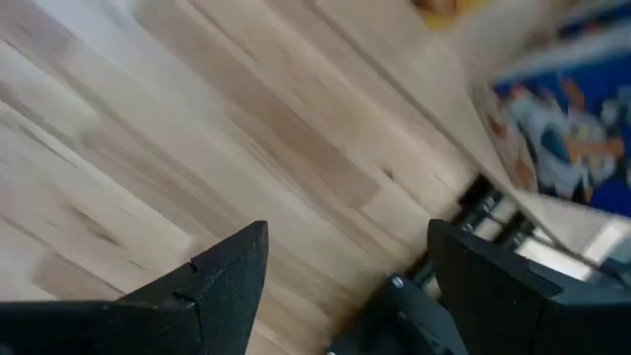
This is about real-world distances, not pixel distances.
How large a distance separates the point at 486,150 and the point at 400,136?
0.15 meters

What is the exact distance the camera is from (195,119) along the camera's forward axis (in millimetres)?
310

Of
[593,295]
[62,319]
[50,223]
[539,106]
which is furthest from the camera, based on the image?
[50,223]

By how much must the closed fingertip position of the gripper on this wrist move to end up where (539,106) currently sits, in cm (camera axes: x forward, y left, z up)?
(3.7, -9.0, 5.1)

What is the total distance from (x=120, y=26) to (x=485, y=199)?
15.70 inches

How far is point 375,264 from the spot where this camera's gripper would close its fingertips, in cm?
26.3

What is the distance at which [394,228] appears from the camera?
352mm

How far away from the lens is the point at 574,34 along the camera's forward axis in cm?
14.4

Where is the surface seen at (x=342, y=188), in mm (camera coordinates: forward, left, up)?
(338, -22, -11)

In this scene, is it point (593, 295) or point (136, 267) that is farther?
point (136, 267)

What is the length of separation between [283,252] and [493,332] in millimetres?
285

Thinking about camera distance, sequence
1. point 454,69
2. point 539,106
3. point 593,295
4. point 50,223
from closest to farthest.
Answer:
point 593,295, point 539,106, point 454,69, point 50,223

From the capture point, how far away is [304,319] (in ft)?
1.17

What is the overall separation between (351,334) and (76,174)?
32.2 cm

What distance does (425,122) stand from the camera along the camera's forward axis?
0.34 m

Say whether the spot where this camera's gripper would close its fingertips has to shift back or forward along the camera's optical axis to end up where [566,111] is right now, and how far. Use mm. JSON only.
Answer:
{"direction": "forward", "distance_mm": 26}

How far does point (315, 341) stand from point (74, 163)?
0.31m

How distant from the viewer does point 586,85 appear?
0.12m

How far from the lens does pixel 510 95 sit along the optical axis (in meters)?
0.16

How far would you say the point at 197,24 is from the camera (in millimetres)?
297

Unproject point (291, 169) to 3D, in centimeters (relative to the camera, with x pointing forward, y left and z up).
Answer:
(32.8, 3.1, 0.9)

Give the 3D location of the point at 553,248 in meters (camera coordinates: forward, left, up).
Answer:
(0.358, -0.262, -0.079)

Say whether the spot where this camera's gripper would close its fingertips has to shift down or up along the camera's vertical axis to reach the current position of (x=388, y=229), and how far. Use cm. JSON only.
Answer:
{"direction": "down", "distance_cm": 3.8}

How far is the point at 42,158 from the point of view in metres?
0.30

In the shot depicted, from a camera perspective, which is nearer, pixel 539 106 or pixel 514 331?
pixel 514 331

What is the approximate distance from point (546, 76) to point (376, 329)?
0.949ft
